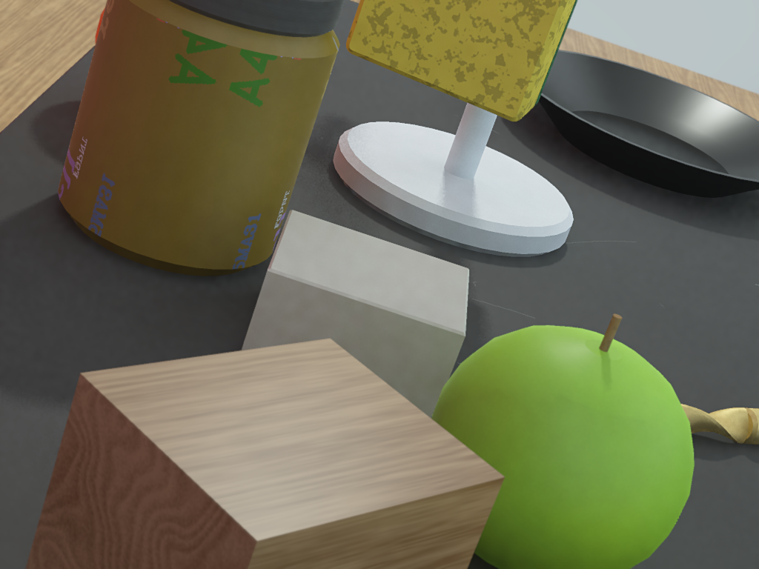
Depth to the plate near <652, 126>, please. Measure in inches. about 35.3 inches
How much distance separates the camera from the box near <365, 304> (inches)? about 19.1 inches
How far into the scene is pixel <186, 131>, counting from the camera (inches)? about 20.0 inches
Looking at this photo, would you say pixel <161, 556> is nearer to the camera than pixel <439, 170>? yep
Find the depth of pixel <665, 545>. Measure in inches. about 18.7 inches
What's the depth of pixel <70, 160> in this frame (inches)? about 21.2 inches
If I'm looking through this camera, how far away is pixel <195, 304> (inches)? about 20.4 inches
